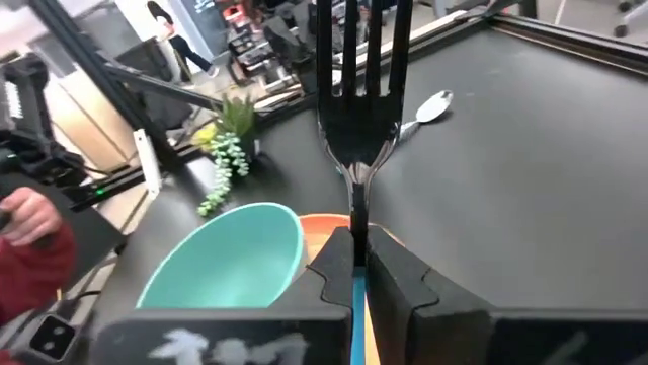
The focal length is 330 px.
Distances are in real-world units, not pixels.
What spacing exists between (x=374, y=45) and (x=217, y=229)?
0.261 meters

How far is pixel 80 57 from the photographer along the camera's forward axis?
1.945 ft

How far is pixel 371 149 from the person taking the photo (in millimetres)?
104

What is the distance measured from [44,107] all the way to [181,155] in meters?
0.351

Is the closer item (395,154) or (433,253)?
(433,253)

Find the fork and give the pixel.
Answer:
(356,91)

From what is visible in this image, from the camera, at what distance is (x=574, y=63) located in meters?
0.428

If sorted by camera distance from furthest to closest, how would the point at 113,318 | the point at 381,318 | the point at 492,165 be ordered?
the point at 113,318 → the point at 492,165 → the point at 381,318

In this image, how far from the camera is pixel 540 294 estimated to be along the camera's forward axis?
0.231 meters

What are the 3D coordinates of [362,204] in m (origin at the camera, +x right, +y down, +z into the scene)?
(0.012, 0.007, 0.104)

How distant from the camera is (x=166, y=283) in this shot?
288 millimetres

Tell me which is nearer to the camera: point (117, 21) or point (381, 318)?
point (381, 318)

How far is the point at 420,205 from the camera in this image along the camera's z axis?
34.4 cm

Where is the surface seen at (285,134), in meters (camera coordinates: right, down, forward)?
(-0.077, -0.094, 0.628)

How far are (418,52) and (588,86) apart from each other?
0.345 m

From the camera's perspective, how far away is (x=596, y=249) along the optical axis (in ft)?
0.781

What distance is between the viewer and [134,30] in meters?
3.884

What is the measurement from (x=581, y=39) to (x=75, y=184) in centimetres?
98.8
